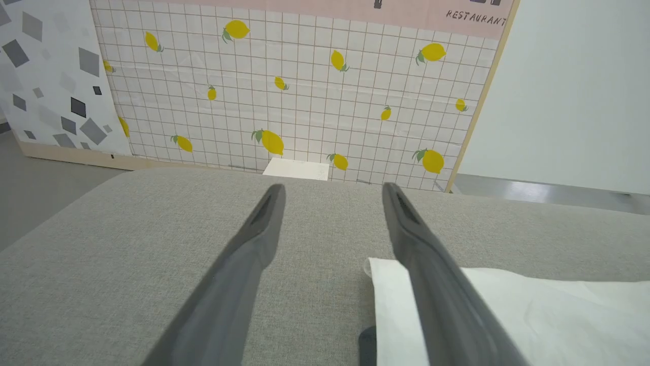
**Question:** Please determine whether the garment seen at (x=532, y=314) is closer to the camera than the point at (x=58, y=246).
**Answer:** Yes.

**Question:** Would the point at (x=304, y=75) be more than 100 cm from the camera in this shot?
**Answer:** No.

